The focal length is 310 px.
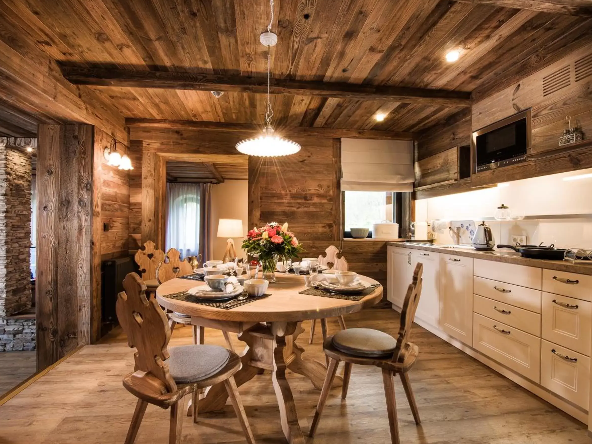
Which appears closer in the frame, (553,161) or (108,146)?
(553,161)

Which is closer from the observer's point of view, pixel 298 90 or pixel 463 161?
pixel 298 90

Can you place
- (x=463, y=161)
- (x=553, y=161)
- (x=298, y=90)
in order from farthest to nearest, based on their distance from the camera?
1. (x=463, y=161)
2. (x=298, y=90)
3. (x=553, y=161)

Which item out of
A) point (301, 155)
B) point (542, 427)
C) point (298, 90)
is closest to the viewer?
point (542, 427)

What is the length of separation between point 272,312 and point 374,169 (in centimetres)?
342

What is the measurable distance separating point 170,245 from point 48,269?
434 cm

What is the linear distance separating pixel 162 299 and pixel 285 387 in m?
0.81

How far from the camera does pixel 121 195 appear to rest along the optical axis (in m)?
3.66

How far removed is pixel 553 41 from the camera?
229 centimetres

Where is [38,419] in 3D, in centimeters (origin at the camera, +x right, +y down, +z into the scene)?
(-151, 115, 174)

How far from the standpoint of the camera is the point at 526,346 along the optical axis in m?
2.10

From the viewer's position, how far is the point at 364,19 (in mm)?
2041

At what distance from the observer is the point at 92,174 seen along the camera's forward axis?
295 cm

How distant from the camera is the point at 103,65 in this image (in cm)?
260

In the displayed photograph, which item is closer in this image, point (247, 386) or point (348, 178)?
point (247, 386)

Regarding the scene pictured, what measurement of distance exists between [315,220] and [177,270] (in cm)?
217

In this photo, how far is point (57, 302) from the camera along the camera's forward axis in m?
2.94

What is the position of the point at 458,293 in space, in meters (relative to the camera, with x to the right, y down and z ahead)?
(1.46, 0.65, 2.79)

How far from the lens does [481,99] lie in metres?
3.04

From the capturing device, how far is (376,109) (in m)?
3.61

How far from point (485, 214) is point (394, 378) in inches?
79.3

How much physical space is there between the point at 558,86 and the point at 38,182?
4415 millimetres

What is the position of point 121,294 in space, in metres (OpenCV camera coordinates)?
(-0.72, 0.30, 1.25)
